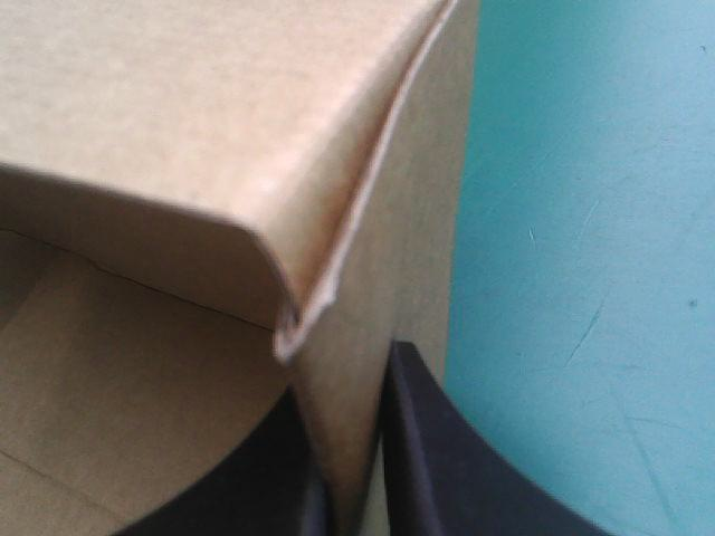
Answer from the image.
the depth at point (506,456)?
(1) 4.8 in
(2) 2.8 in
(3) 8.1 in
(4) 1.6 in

3

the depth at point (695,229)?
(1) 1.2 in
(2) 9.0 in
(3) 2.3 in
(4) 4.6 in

2

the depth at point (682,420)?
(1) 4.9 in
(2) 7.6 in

2

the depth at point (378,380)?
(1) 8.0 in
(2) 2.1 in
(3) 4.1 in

3

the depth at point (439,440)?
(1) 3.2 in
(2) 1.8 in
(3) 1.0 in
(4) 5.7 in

1

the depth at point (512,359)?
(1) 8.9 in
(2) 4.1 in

1

